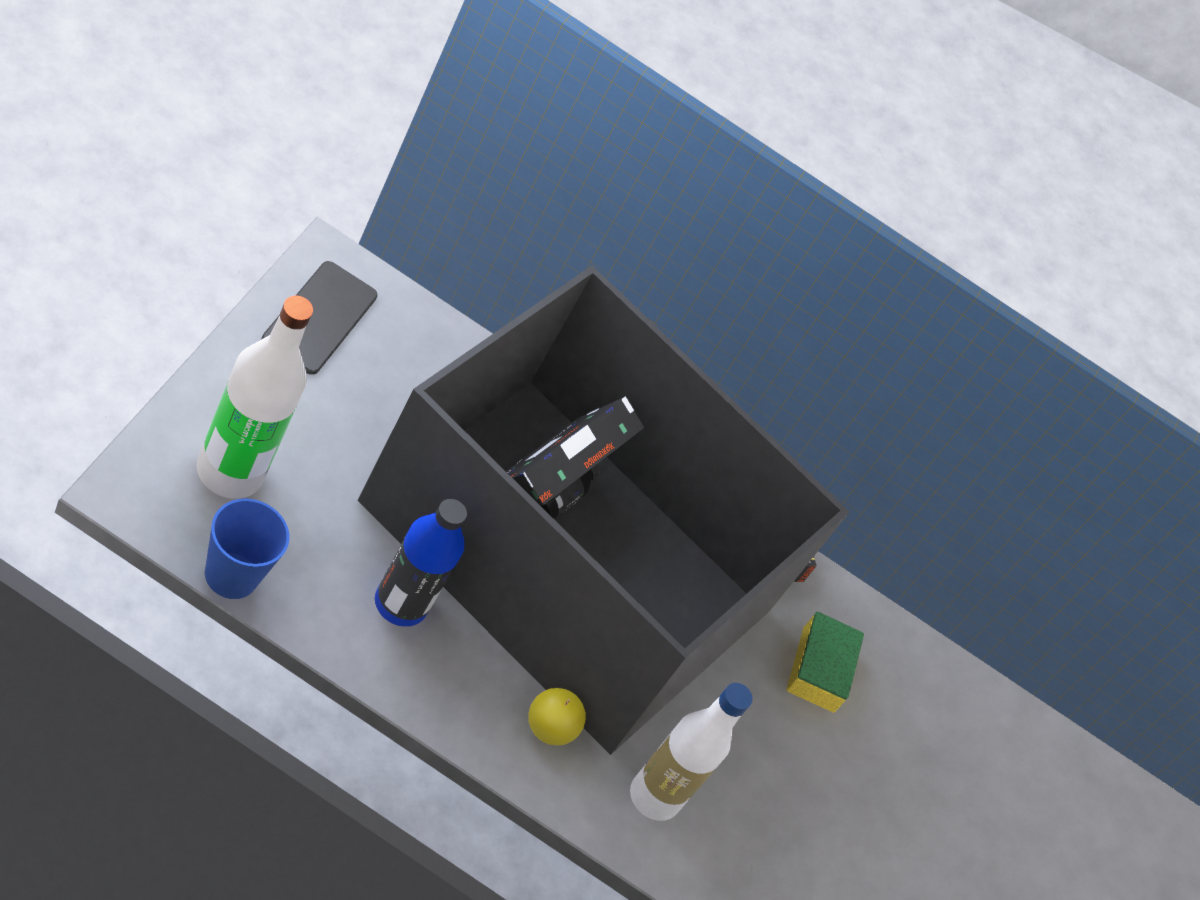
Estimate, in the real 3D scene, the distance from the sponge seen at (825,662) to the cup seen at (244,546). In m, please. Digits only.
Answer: 0.67
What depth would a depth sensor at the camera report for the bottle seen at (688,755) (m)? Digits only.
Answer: 2.45
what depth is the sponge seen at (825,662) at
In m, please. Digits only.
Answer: 2.71
